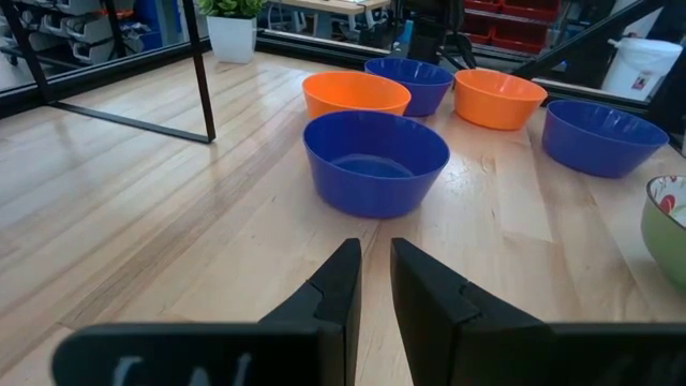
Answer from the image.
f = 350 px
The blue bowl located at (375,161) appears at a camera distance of 0.340 meters.
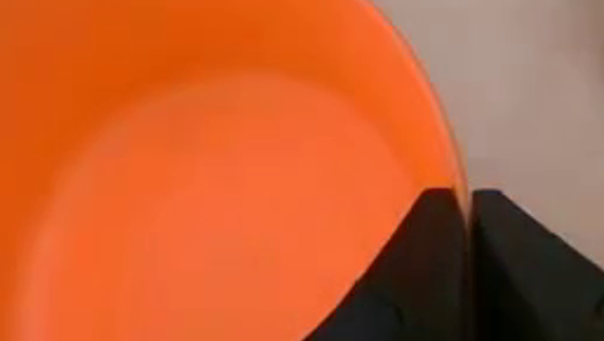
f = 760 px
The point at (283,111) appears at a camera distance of 0.150 meters.
